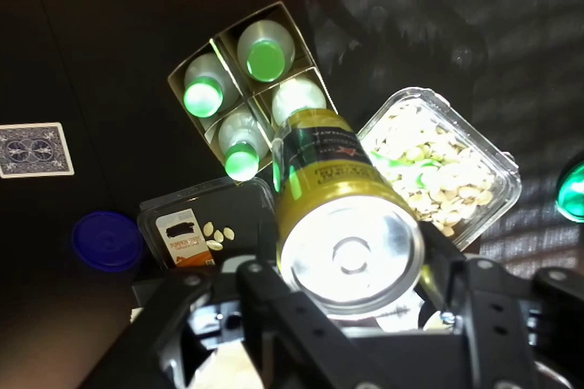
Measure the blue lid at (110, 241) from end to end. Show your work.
Actual size: about 9.2 cm
Opposite edges: (71, 241), (142, 241)
Size in pixels = 142 - 71 = 71 px
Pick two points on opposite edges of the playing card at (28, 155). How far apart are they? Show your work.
Actual size: about 6.4 cm
Opposite edges: (27, 124), (29, 176)
Size in pixels = sqrt((29 - 27)^2 + (176 - 124)^2) = 52 px
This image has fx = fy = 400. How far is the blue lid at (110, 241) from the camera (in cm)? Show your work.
Distance from the camera = focal length * actual size / size in pixels = 400 * 9.2 / 71 = 51.8 cm
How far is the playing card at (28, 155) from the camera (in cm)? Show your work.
Distance from the camera = focal length * actual size / size in pixels = 400 * 6.4 / 52 = 49.2 cm
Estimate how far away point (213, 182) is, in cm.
48.6
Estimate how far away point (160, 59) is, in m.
0.428
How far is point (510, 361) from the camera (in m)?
0.075
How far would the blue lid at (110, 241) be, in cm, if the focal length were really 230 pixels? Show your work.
Distance from the camera = focal length * actual size / size in pixels = 230 * 9.2 / 71 = 29.8 cm
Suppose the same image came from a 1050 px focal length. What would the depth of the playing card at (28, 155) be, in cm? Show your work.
Distance from the camera = focal length * actual size / size in pixels = 1050 * 6.4 / 52 = 129.2 cm
